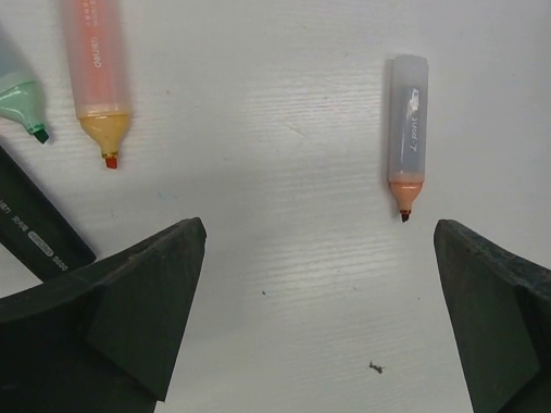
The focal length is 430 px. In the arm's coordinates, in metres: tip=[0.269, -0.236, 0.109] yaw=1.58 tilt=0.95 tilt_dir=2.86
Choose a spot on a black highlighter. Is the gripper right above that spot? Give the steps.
Black highlighter: pixel (22, 218)
Going straight down, the gripper lands at: (261, 211)
Offset right in the image ≈ -0.110 m
Offset up in the image ≈ 0.001 m
Image right, in the arm's axes = (cos(yaw), sin(yaw)) = (cos(1.58), sin(1.58)) = (-0.009, 1.000)
Image up, in the arm's axes = (-sin(yaw), cos(yaw)) = (-1.000, -0.009)
Move = offset right × image right + offset up × image up = -0.110 × (-0.009, 1.000) + 0.001 × (-1.000, -0.009) = (0.000, -0.110) m
Goal = tip + move = (0.269, -0.236) + (0.000, -0.110) = (0.269, -0.346) m
Length of the move = √(0.000² + (-0.110)²) = 0.110 m
Lined up (within 0.02 m)? 0.110 ≥ 0.02, so no
